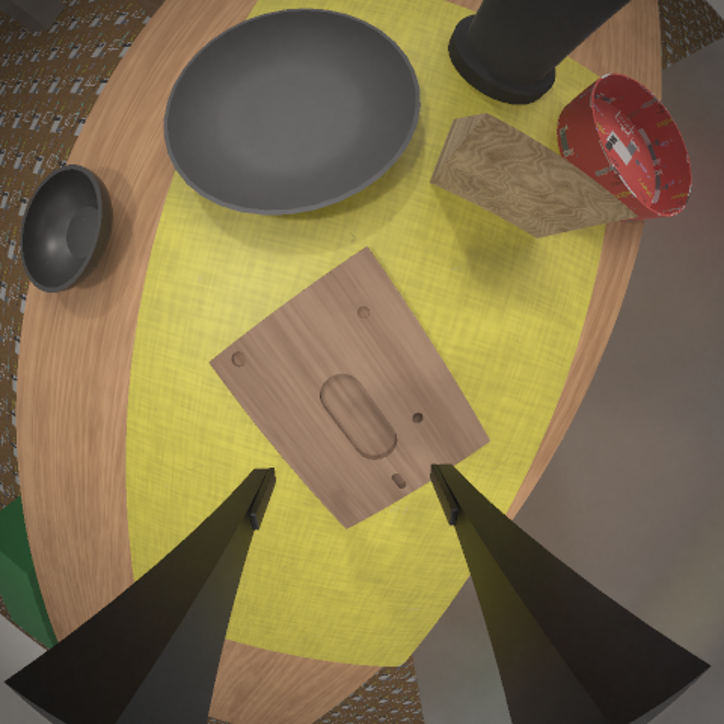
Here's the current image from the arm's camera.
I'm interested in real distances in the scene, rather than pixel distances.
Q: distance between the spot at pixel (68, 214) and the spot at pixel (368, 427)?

about 0.305 meters

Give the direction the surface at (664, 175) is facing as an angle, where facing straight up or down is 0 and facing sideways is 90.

about 88 degrees

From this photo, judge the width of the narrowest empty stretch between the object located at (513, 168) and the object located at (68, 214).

about 0.225 meters

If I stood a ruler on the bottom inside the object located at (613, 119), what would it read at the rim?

about 0.045 meters

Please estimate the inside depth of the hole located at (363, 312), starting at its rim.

about 0.004 meters

